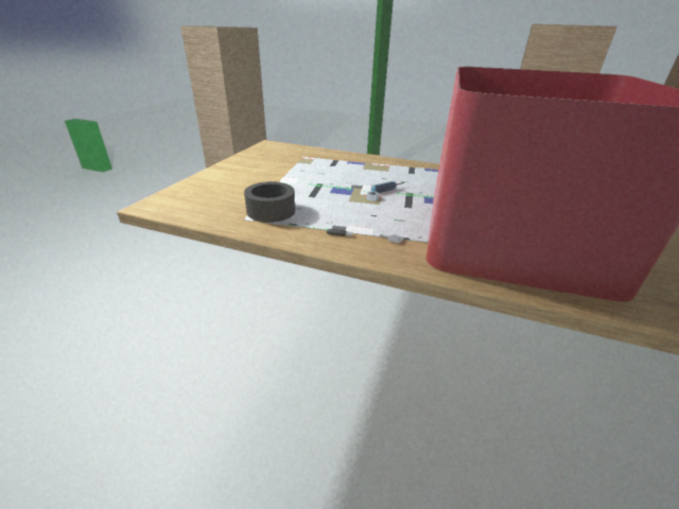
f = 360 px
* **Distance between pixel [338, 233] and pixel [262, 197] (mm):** 215 mm
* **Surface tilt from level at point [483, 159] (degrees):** 90°
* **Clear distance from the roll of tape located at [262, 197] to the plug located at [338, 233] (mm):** 98 mm
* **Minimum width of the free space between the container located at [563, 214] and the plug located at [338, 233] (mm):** 144 mm
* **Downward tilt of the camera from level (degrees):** 33°
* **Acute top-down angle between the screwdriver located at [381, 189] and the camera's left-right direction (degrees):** 32°
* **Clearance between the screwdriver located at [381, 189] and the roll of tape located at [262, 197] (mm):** 198 mm
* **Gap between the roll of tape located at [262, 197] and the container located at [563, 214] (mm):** 284 mm
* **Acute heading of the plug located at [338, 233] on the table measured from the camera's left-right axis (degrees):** 10°
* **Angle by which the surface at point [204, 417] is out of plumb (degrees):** 90°
